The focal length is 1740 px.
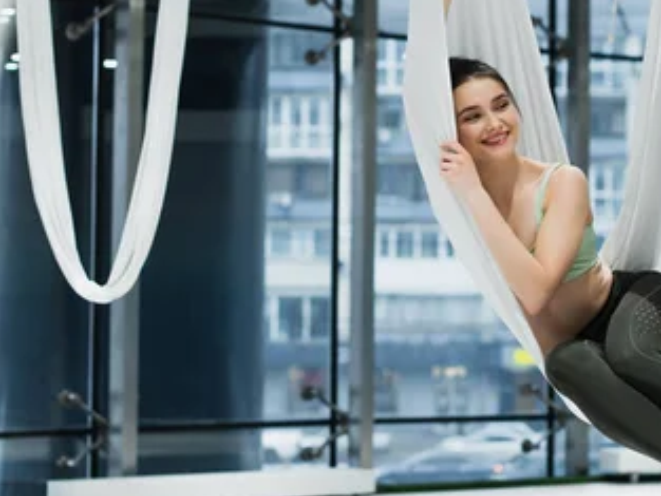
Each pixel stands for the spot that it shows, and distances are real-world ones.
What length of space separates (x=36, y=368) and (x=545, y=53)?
155 inches

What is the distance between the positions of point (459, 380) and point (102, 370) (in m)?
2.39

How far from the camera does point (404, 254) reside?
35.7ft

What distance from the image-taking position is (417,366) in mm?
10941

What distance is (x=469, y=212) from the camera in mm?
4586

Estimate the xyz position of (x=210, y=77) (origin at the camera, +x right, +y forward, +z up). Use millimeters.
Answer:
(-705, 10228, 1003)

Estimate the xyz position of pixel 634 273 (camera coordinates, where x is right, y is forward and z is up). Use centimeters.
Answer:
(83, 475, -7)

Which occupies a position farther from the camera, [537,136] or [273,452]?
[273,452]

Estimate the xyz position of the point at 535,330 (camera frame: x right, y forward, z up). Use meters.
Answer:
(0.55, 4.69, -0.22)

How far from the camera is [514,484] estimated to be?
35.6 ft

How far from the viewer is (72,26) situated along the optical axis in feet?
31.7

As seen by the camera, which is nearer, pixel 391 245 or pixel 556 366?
pixel 556 366

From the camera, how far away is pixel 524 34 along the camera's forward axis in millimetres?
5150

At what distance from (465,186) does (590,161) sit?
686cm

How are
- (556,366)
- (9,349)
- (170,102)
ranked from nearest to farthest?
1. (556,366)
2. (170,102)
3. (9,349)

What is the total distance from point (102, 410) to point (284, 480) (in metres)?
1.09

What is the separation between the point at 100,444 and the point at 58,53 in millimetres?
2204

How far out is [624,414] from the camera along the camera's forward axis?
4.25m

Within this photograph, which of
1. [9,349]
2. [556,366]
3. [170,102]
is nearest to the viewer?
[556,366]

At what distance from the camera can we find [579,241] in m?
4.62

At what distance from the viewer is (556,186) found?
15.3ft

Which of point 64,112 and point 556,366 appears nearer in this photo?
point 556,366

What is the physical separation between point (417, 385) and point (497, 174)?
6.22 m
